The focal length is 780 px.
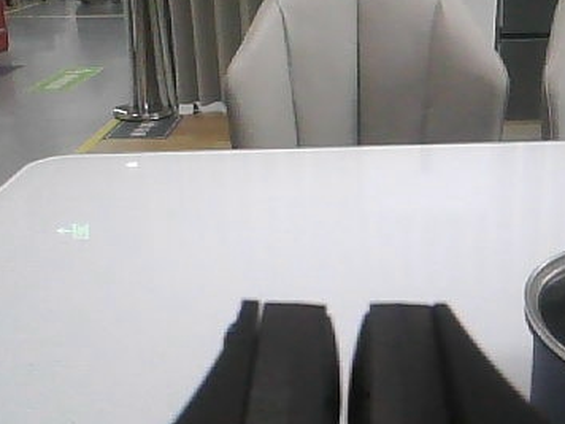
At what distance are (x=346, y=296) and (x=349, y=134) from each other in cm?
83.5

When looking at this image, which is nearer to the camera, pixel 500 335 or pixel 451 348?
pixel 451 348

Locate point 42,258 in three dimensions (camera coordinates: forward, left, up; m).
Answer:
(0.661, 0.195, -0.037)

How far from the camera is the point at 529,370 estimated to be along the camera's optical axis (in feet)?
1.55

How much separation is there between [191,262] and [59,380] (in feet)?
0.56

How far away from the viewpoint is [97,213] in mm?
751

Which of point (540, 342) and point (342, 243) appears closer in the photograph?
point (540, 342)

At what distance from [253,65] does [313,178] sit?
19.99 inches

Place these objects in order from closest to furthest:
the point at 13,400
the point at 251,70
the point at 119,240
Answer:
the point at 13,400
the point at 119,240
the point at 251,70

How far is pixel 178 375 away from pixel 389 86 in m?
0.95

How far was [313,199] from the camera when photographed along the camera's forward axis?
30.14 inches

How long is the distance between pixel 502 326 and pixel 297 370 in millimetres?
451

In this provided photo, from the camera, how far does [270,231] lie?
695 mm

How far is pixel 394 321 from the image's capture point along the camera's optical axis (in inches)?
4.33

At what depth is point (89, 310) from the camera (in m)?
0.57

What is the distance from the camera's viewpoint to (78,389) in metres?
0.48

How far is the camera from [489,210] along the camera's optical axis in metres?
0.72

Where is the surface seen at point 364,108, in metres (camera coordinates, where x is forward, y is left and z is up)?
(1.377, -0.146, 0.184)

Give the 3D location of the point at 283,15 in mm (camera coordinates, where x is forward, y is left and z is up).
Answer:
(1327, -1, 338)

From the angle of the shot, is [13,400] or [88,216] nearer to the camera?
[13,400]

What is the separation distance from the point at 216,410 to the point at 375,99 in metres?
1.31

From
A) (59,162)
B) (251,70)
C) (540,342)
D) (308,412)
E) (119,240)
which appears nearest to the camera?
(308,412)

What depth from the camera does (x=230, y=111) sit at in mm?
1276
